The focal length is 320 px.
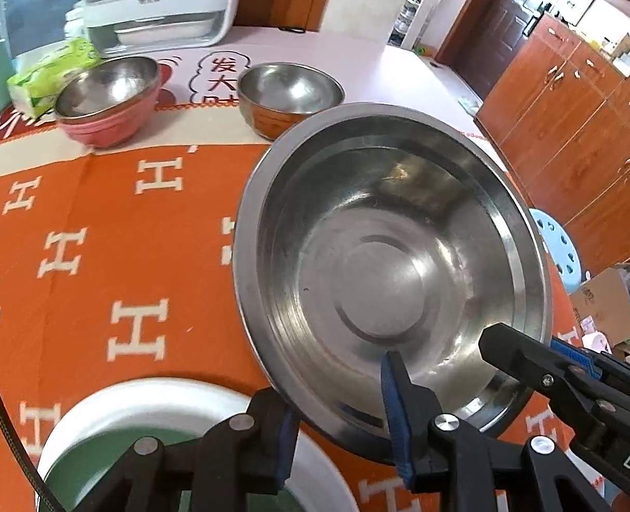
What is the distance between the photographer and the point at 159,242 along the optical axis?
0.239 meters

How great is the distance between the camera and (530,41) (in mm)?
1287

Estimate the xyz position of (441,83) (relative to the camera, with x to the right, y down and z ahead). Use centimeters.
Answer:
(23.8, -34.4, 52.9)

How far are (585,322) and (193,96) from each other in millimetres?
1604

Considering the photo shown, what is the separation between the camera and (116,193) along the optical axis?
0.831 feet

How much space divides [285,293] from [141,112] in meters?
0.251

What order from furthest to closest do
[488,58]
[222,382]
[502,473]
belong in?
[488,58] → [222,382] → [502,473]

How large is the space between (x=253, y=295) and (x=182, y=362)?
0.457 ft

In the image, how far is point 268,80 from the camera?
0.309 metres

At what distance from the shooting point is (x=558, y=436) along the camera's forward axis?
21.5 centimetres

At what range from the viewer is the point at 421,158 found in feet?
0.521

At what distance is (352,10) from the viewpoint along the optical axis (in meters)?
0.510

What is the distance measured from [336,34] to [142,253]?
58.6 centimetres

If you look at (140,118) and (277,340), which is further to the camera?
(140,118)

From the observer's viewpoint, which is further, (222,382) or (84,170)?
(84,170)

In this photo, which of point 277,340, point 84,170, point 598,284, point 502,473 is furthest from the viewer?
point 598,284

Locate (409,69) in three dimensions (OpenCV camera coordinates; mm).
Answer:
(172, -364, 526)

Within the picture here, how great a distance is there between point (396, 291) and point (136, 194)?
23.8 centimetres

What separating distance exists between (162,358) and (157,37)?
1.577 feet

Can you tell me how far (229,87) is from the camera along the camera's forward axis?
1.212 ft

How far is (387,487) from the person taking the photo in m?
0.177

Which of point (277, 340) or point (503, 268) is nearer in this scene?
point (277, 340)

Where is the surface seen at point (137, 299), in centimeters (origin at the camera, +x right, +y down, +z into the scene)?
(-13.2, 2.9, 21.2)
